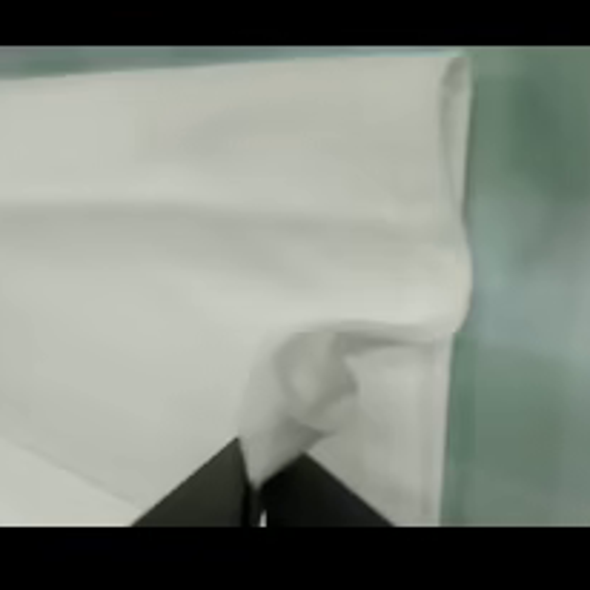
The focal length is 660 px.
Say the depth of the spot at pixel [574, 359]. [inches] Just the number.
7.0
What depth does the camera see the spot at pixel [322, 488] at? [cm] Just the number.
14.9
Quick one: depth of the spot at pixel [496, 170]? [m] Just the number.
0.169
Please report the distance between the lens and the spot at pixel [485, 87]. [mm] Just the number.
163
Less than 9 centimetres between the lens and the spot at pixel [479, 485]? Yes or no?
No.
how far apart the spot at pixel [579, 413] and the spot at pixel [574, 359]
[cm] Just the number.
1.7
